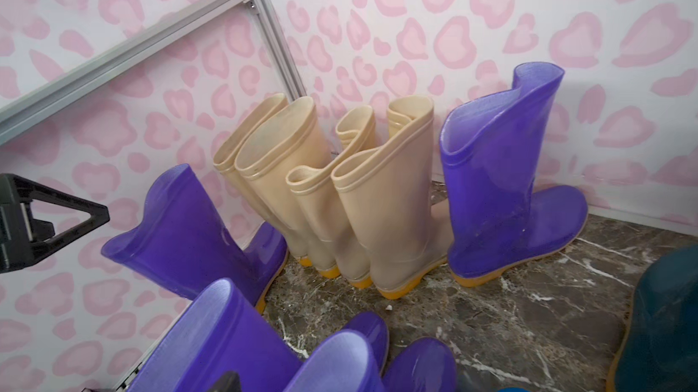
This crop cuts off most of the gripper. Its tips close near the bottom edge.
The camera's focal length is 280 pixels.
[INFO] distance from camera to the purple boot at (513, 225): 37.9 cm
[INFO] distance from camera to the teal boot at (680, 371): 24.6 cm
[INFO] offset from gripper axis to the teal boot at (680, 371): 28.9 cm to the right, 12.9 cm down
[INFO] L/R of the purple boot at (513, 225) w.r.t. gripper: right
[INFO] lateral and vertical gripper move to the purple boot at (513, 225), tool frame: 22.2 cm to the right, 8.3 cm down
